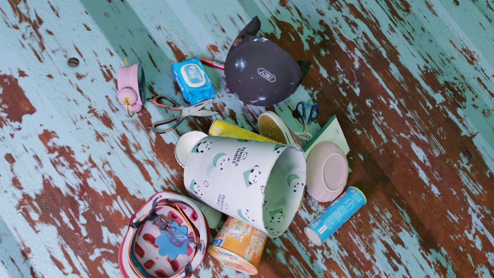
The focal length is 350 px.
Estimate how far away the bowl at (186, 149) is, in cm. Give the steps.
Edges: (201, 131), (178, 163)
Physical span ≈ 11.5 cm
Apparent span = sqrt((201 - 178)^2 + (163 - 131)^2) = 39 px
Distance from the camera = focal length * physical span / apparent span = 350 * 11.5 / 39 = 103.2 cm
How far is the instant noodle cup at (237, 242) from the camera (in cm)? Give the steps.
Edges: (208, 247), (257, 272)
Physical span ≈ 15.0 cm
Apparent span = sqrt((257 - 208)^2 + (272 - 247)^2) = 55 px
Distance from the camera = focal length * physical span / apparent span = 350 * 15.0 / 55 = 95.5 cm
